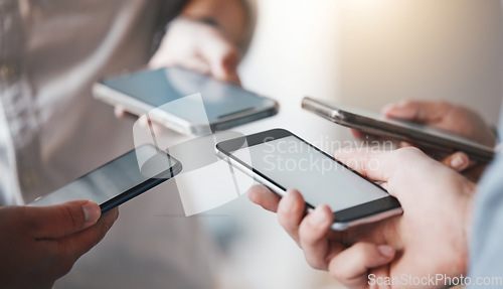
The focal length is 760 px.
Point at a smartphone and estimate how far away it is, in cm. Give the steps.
Location: (398, 129)
Opposite edges: (302, 103), (493, 155)
Size in pixels = √((493 - 302)² + (155 - 103)²) = 198 px
Real size ≈ 13.8 cm
Depth = focal length · real size / size in pixels = 760 · 13.8 / 198 = 53.0 cm
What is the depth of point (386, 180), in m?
0.463
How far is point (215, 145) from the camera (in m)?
0.488
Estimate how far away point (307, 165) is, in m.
0.467
